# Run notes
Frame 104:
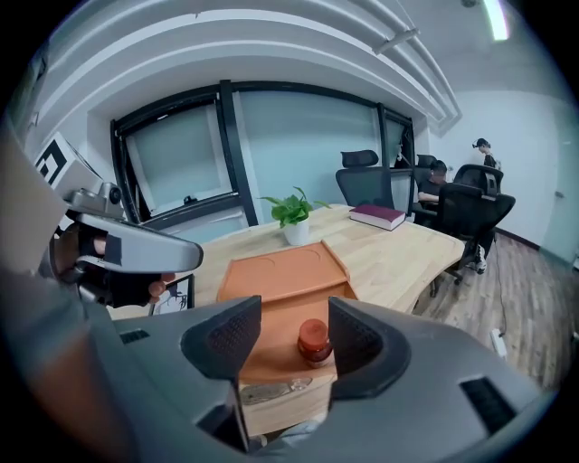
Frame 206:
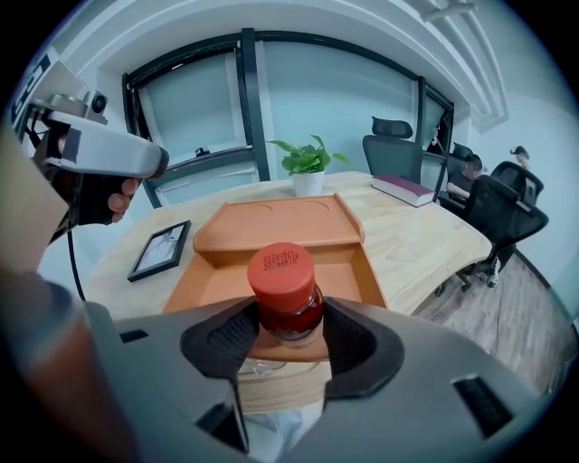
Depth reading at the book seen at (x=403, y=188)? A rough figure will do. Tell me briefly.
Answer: Around 15 inches.
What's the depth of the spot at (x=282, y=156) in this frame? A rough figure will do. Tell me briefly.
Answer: Roughly 38 inches.
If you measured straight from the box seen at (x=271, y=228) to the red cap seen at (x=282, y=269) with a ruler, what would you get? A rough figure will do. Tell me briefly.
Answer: 6 inches
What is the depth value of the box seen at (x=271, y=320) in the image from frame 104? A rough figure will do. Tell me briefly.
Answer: The depth is 9 inches.
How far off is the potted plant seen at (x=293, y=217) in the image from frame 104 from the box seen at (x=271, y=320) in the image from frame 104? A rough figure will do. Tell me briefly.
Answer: ~12 inches
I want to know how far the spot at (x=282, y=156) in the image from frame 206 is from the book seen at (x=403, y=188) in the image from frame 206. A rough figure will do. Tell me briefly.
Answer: roughly 33 inches
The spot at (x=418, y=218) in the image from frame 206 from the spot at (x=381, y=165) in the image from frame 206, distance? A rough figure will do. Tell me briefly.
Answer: About 27 inches.
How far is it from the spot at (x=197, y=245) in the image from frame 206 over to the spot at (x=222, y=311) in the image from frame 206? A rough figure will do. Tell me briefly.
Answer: ~6 inches
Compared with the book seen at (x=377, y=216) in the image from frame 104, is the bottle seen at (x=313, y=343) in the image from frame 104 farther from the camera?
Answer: no
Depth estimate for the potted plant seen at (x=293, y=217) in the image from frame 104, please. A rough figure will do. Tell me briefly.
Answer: That's 17 inches.
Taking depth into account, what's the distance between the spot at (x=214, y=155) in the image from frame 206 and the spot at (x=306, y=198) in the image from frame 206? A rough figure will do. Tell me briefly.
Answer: roughly 36 inches
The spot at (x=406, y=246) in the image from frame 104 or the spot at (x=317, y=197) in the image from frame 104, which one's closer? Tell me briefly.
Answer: the spot at (x=406, y=246) in the image from frame 104
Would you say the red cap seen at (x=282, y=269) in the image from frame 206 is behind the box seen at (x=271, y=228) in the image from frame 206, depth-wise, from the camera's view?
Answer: no
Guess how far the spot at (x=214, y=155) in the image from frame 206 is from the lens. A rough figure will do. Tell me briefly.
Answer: Maybe 32 inches.
